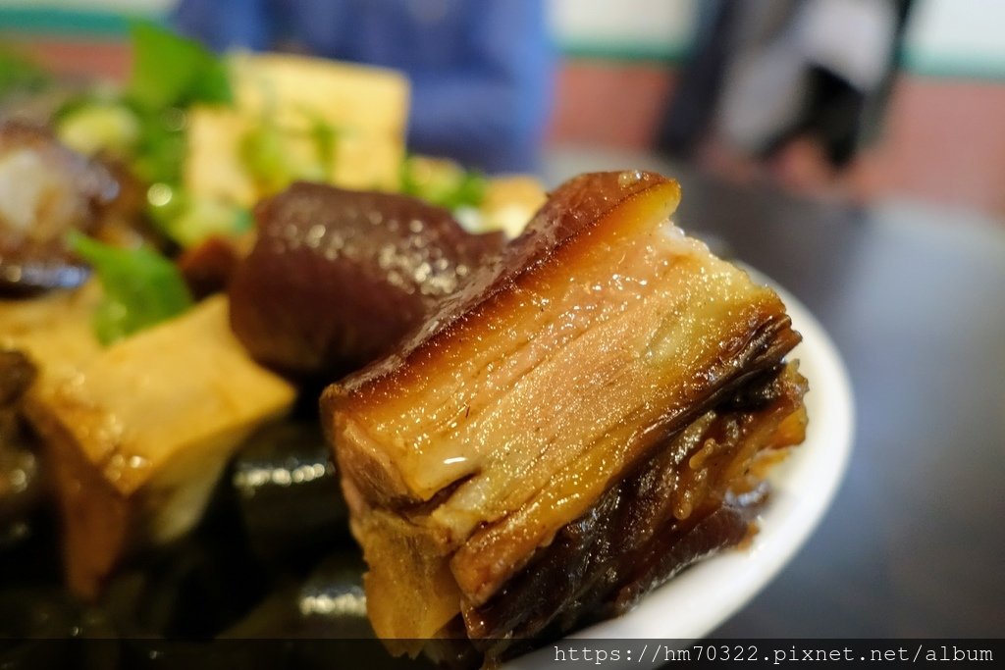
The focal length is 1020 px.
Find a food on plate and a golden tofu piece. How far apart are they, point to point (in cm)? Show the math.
Food on plate: at (562, 425), depth ≈ 8.9 cm
Golden tofu piece: at (149, 435), depth ≈ 11.6 cm
Gap in the image plane ≈ 4.5 cm
Depth gap = 11.6 - 8.9 = 2.7 cm
Total distance = sqrt(gap in the image plane^2 + depth gap^2) = sqrt(4.5^2 + 2.7^2) = 5.2 cm
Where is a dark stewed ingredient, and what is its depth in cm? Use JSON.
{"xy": [344, 276], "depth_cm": 11.9}
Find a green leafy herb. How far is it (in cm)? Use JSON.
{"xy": [132, 287], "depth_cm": 14.3}
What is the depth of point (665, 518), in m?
0.093
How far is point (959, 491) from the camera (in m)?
0.144
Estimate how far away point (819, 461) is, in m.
0.110
